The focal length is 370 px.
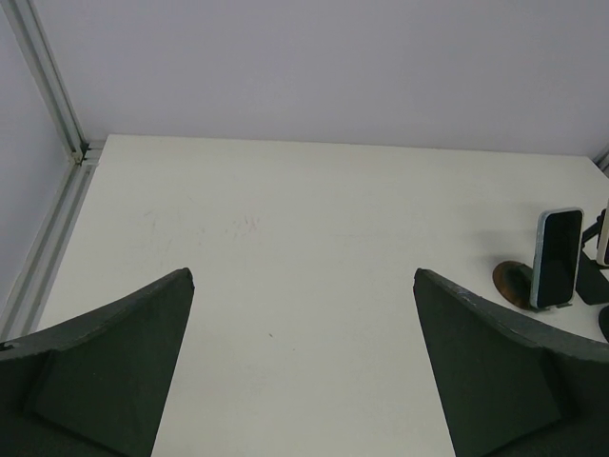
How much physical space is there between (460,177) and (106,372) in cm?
80.1

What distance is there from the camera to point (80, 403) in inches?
3.02

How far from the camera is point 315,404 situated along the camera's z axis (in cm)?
45.0

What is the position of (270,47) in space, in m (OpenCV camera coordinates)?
(-0.062, -0.323, 0.641)

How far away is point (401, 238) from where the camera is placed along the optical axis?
2.114 ft

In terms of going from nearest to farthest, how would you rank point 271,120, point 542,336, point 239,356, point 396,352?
point 542,336 < point 239,356 < point 396,352 < point 271,120

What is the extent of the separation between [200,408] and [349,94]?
596 millimetres

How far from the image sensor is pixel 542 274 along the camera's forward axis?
539 millimetres

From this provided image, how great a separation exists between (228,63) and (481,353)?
2.218ft

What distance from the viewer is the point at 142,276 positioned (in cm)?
52.8

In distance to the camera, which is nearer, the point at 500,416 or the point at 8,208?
the point at 500,416

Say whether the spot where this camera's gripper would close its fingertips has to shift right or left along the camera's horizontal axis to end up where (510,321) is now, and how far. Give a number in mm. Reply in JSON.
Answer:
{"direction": "right", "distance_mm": 52}

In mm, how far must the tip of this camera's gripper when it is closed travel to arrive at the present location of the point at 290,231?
471

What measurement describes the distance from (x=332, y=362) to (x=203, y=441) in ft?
0.584

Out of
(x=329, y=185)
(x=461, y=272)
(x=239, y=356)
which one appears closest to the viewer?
(x=239, y=356)

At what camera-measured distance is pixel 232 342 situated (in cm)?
48.5

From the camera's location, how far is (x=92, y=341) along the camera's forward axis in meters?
0.081

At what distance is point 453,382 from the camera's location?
110 millimetres

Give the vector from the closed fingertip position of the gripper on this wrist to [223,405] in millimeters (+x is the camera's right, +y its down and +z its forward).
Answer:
(-96, 182, 285)

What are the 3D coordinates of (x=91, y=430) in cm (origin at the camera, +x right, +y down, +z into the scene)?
(-4.7, 4.3, 8.1)

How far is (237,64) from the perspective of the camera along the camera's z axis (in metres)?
0.657

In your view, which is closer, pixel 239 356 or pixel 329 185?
pixel 239 356

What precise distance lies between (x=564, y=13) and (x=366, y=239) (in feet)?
1.727

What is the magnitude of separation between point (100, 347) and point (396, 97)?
2.483 ft

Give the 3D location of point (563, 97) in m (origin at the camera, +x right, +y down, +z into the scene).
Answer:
(0.544, -0.289, 0.780)

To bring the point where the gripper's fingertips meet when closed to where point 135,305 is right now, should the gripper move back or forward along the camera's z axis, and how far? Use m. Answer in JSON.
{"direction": "back", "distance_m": 0.047}

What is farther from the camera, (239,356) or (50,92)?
(50,92)
